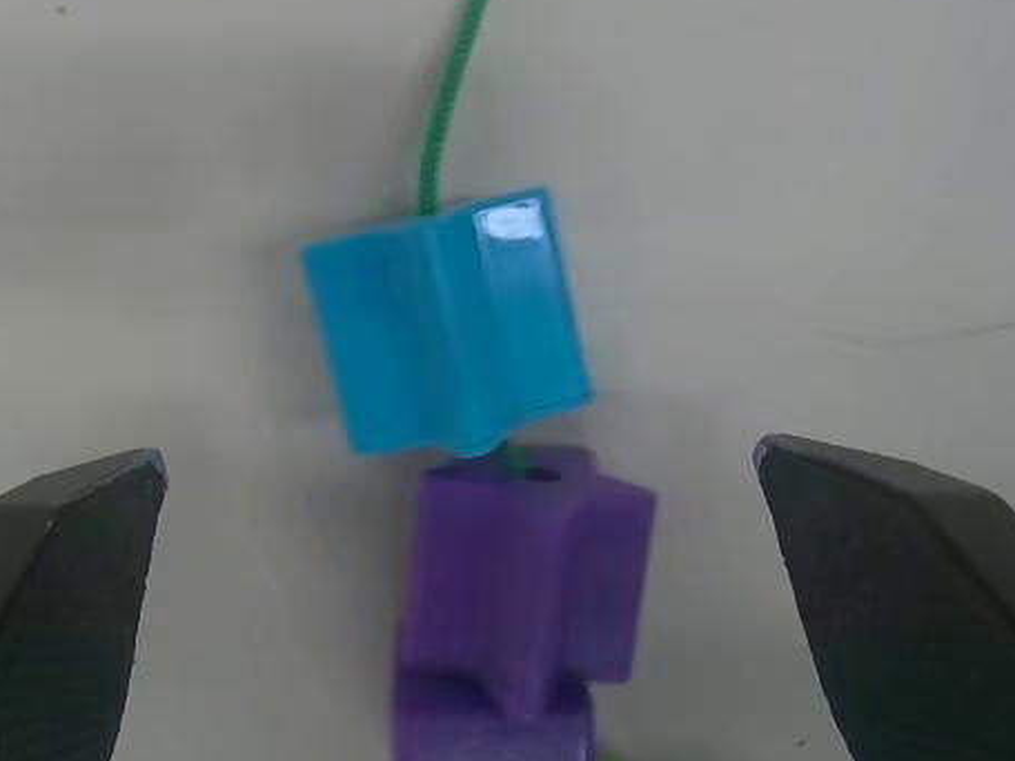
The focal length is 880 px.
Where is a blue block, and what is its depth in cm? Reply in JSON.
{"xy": [444, 310], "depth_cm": 10.8}
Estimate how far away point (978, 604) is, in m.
0.065
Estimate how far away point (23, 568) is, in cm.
6.7
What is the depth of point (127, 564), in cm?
9.1
